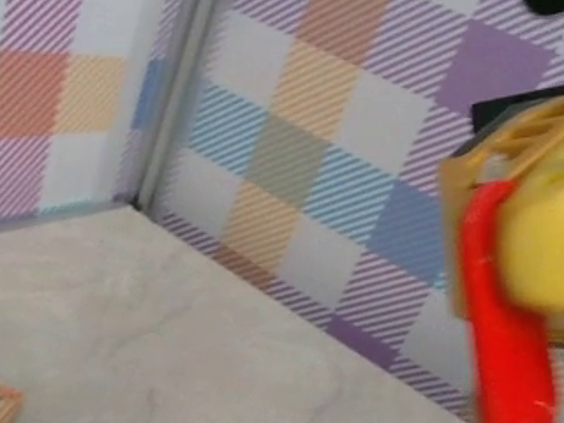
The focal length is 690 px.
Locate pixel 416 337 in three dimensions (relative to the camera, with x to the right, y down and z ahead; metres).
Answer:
(0.151, 0.142, 0.770)

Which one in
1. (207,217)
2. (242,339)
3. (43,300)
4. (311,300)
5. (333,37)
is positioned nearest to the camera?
(43,300)

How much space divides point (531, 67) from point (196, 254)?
400mm

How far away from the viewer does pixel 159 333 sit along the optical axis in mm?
613

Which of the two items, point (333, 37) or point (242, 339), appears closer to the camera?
point (242, 339)

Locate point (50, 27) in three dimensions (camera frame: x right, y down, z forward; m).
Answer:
(-0.223, -0.176, 0.675)

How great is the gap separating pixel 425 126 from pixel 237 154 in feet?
0.773

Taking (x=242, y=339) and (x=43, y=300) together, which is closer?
(x=43, y=300)

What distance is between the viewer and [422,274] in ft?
2.491

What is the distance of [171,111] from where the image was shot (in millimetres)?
857

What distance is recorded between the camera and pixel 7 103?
669 mm

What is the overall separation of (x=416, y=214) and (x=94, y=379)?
0.393m

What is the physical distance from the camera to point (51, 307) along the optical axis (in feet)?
1.938

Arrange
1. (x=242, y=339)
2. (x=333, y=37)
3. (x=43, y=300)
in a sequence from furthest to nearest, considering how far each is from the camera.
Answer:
(x=333, y=37) → (x=242, y=339) → (x=43, y=300)

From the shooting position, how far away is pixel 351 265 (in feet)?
2.619

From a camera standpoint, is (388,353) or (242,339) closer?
(242,339)

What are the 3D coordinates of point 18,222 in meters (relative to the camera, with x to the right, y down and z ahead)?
(-0.284, 0.013, 0.740)

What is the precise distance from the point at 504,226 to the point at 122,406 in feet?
1.478

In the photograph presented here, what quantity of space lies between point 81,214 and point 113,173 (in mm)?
77

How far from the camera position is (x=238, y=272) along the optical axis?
0.874 meters

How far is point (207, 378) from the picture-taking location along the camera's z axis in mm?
580

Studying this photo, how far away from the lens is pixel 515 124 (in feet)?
0.495

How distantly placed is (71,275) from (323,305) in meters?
0.307
